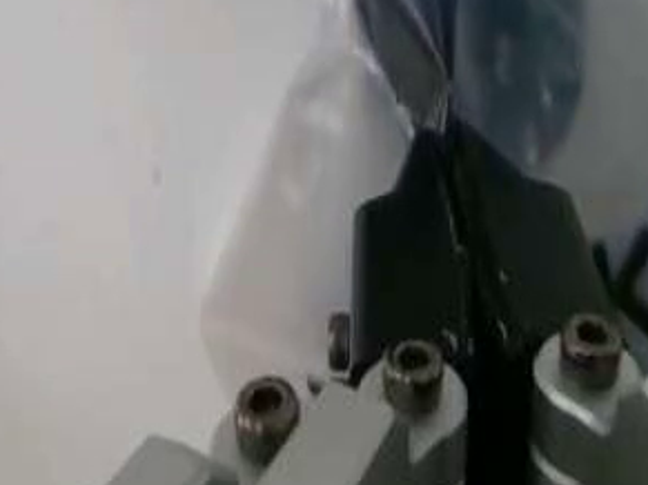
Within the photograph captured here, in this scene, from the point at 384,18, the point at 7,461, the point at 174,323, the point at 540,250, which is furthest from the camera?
the point at 7,461

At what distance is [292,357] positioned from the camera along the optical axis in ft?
0.759

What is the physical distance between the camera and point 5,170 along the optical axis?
11.33 inches

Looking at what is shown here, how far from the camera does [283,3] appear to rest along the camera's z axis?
187mm

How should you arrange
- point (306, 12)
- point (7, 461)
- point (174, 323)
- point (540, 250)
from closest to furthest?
point (540, 250)
point (306, 12)
point (174, 323)
point (7, 461)

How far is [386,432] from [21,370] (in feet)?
0.976

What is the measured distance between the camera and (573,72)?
14.3 cm

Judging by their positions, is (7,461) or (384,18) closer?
(384,18)

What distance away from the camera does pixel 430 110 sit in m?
0.142

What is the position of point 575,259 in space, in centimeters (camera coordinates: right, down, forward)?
(3.8, 0.2, 10.7)

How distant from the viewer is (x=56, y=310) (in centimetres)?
30.2

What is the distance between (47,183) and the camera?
276 mm

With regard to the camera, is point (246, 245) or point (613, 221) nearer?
point (613, 221)

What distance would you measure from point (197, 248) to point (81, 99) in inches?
2.22

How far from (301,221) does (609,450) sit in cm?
13.3

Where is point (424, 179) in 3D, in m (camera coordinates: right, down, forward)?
(0.017, -0.008, 0.123)

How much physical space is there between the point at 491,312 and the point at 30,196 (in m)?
0.230

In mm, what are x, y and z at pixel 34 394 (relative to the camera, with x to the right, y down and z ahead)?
(-130, 51, 338)

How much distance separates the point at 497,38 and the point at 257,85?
83 mm

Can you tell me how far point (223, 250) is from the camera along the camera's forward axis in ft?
0.763

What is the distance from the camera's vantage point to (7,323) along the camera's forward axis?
330 millimetres

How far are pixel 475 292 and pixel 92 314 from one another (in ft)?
0.707
